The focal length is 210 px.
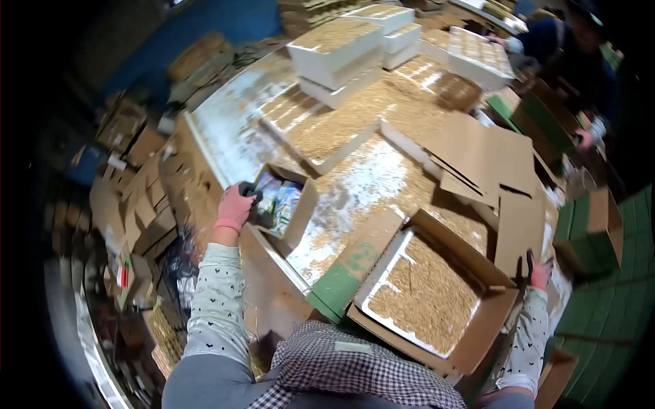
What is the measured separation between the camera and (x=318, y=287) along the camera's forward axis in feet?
1.580

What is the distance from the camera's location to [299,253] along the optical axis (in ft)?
1.850

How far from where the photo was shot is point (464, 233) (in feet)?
1.819

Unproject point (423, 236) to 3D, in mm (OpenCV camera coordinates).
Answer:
(141, 49, 377)

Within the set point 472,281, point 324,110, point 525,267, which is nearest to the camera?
point 472,281

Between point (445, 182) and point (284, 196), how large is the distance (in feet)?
1.429

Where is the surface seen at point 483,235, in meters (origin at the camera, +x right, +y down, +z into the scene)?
(0.414, 0.079, 0.547)

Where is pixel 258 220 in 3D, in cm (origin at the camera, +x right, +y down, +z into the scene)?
(-25.5, 2.9, 55.3)

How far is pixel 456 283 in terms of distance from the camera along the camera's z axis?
354 millimetres

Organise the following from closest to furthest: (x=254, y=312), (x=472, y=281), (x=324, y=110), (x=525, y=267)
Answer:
(x=472, y=281), (x=525, y=267), (x=324, y=110), (x=254, y=312)

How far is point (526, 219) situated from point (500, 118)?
506 millimetres

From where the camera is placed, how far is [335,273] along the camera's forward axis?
0.483 m

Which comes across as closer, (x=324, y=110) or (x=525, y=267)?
(x=525, y=267)

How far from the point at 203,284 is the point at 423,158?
0.622 meters

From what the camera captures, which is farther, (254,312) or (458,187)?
(254,312)

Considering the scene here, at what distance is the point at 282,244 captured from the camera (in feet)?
1.865

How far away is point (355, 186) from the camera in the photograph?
2.022ft

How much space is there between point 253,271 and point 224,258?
1272 millimetres

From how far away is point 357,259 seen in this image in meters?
0.483

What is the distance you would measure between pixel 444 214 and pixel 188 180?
2180mm

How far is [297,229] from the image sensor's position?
560 millimetres

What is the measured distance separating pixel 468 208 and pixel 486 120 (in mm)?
455

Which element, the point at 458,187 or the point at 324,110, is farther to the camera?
the point at 324,110
